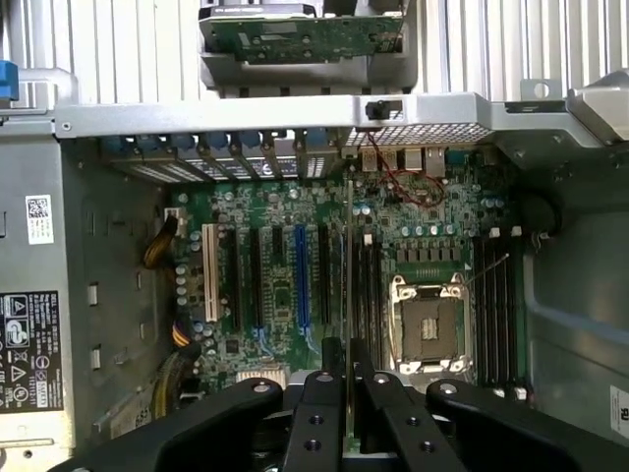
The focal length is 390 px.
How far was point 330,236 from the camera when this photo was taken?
357mm

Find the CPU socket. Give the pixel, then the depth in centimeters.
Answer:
(427, 324), 35.8 centimeters

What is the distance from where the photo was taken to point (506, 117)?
0.224m

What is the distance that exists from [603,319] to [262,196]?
0.280 meters

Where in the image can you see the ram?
(350, 276)

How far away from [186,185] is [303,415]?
0.992ft

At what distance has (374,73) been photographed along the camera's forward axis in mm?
364

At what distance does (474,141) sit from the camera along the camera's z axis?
1.059 ft

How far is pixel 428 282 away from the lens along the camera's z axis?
1.168ft

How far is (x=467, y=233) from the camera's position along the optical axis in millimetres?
359

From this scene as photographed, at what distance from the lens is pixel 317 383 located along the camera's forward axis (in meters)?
0.108

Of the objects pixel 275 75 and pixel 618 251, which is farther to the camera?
pixel 275 75

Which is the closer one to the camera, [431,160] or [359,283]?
[431,160]

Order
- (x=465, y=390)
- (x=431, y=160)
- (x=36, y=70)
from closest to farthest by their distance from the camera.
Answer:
(x=465, y=390)
(x=36, y=70)
(x=431, y=160)

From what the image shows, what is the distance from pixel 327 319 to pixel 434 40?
28.9cm

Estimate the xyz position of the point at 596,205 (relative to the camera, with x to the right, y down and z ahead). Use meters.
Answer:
(0.197, -0.025, 0.267)

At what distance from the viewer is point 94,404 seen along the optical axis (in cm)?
22.6

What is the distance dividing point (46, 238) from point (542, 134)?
30.2 centimetres

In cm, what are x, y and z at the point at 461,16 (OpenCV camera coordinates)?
(14.6, -22.2, 37.9)
